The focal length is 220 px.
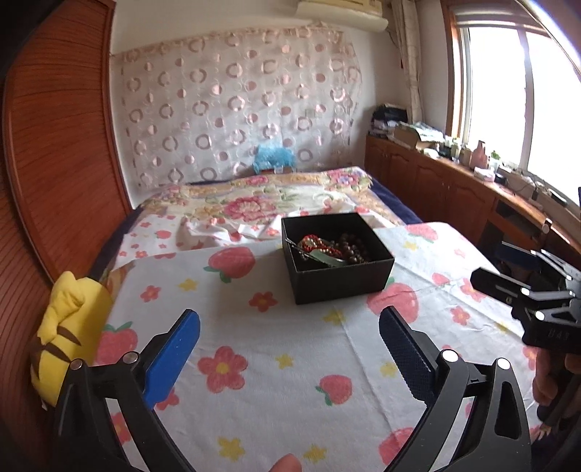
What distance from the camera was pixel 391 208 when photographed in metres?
1.099

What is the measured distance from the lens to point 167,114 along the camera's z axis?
1.506 meters

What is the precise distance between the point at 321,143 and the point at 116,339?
216.2cm

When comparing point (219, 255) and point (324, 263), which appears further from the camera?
point (219, 255)

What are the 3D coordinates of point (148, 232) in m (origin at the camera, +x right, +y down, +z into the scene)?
(-0.614, -0.063, 0.829)

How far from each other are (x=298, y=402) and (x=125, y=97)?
7.859ft

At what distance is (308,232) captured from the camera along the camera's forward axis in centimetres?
35.1

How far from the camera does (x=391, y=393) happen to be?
173 millimetres

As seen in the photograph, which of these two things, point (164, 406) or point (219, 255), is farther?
point (219, 255)

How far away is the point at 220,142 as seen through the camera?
5.895 ft

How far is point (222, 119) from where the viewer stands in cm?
168.3

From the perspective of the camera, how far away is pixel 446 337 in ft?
0.705

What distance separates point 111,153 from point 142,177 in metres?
1.083

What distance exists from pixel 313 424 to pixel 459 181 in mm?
1535

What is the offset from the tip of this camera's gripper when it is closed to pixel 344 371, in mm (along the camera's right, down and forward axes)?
(56, 94, 70)

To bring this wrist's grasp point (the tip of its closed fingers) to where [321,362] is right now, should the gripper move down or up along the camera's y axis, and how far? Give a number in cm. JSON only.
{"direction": "down", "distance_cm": 8.7}

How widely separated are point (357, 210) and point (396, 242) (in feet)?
1.665

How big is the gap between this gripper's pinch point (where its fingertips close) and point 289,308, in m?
0.147

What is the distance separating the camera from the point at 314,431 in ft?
0.492

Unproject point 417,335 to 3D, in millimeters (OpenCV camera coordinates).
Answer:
(51, 36, 74)

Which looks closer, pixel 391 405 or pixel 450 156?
pixel 391 405

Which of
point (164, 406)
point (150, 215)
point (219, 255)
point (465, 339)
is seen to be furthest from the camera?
point (150, 215)

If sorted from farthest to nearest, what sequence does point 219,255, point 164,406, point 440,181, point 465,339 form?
point 440,181
point 219,255
point 465,339
point 164,406

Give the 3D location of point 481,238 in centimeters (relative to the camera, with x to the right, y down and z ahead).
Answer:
(117.3, -5.1, 99.9)

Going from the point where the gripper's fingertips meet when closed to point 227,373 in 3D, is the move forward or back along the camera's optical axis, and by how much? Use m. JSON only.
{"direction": "forward", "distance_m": 0.069}

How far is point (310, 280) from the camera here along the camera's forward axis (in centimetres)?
25.0

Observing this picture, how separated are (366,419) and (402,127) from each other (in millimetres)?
1974
